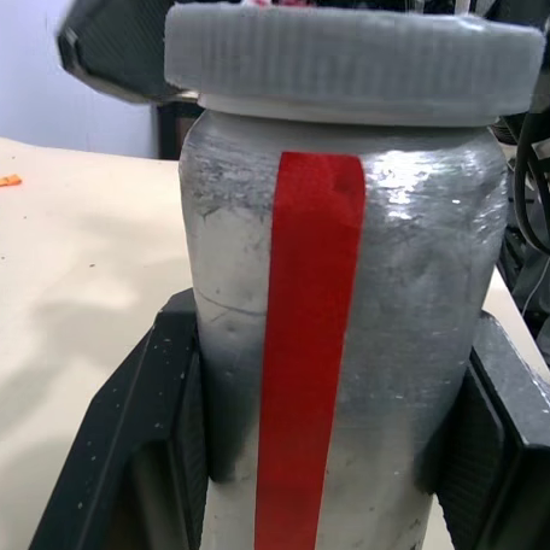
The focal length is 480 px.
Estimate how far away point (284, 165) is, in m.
0.056
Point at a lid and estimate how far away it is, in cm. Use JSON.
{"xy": [416, 89], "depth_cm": 5.4}
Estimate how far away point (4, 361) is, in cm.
33.1
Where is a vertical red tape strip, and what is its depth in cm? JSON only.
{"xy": [320, 188], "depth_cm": 5.5}
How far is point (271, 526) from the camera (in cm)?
7.0
